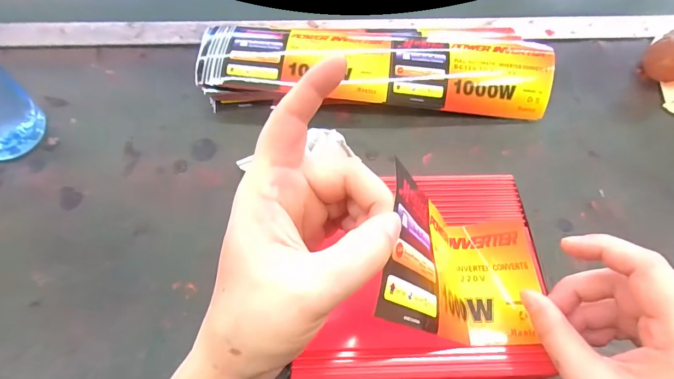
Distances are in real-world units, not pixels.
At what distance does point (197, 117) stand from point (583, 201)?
1.287 feet

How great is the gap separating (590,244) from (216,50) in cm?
36.7

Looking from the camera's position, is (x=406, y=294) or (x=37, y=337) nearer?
(x=406, y=294)

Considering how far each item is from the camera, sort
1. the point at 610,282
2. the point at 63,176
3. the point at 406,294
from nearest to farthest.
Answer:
the point at 406,294 → the point at 610,282 → the point at 63,176

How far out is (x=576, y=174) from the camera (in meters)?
0.38

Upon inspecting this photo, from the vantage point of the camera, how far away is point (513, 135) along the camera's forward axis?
407 millimetres

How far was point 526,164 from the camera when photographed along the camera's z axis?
38.8 centimetres

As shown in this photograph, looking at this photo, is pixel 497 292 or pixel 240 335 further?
pixel 497 292

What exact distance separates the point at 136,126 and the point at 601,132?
481 millimetres

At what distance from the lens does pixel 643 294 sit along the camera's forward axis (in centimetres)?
19.2

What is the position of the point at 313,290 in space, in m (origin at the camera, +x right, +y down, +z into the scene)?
(-0.009, 0.040, 0.154)

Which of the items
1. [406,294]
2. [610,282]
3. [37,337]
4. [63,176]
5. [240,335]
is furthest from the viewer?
[63,176]

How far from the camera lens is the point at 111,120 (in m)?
0.41

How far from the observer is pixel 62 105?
41.5 centimetres

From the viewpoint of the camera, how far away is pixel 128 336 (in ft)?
1.04

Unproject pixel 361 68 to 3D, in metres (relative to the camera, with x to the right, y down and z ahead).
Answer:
(0.025, -0.123, 0.399)

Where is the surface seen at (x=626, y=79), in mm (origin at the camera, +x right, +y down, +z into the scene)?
(328, -125, 444)

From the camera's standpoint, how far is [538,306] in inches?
9.10

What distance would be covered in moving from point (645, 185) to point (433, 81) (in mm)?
229

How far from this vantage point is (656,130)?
412mm

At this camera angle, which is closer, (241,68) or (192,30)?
(241,68)

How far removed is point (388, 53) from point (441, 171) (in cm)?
13.3

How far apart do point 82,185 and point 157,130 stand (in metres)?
0.09
